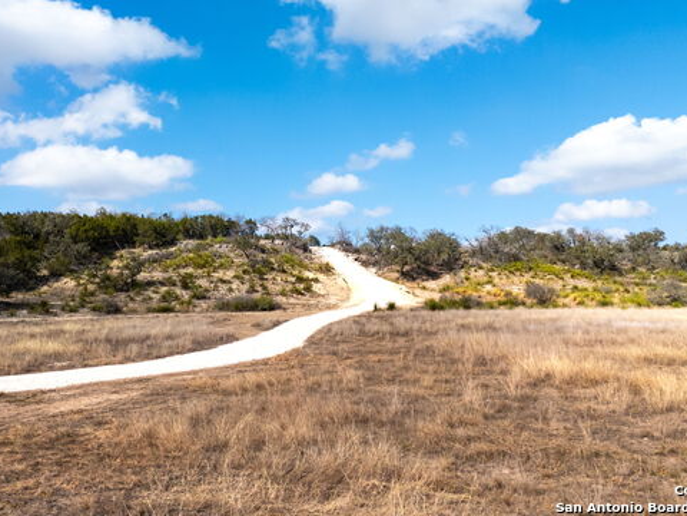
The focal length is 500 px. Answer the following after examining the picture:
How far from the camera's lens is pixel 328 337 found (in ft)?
55.5

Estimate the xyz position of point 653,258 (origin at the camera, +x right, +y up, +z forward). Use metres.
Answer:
(36.54, -0.11, 60.39)

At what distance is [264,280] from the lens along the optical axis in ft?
136

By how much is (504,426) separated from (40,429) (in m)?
6.26

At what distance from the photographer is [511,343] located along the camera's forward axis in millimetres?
13670

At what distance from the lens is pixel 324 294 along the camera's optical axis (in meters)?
40.0

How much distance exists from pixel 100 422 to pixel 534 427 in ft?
19.7

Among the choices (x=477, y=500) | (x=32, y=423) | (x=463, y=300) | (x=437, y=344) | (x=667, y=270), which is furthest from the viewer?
(x=667, y=270)

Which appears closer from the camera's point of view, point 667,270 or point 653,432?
point 653,432

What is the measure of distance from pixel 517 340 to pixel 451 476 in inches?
395

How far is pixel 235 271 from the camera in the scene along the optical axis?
4271 cm

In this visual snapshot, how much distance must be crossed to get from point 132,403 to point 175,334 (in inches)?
343

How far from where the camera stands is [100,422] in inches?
280

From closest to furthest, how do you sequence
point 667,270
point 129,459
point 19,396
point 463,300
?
1. point 129,459
2. point 19,396
3. point 463,300
4. point 667,270

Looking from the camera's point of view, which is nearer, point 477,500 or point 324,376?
point 477,500

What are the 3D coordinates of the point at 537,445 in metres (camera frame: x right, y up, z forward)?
(2.27, -2.19, 5.96)

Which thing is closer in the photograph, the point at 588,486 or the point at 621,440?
the point at 588,486

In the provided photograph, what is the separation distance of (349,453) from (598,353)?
29.1ft

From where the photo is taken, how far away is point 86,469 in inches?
210

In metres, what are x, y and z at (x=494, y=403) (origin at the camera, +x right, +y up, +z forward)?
(2.31, -2.24, 7.79)

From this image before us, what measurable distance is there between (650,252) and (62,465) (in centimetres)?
7099

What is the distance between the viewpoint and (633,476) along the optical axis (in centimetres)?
507

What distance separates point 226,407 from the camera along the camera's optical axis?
761cm
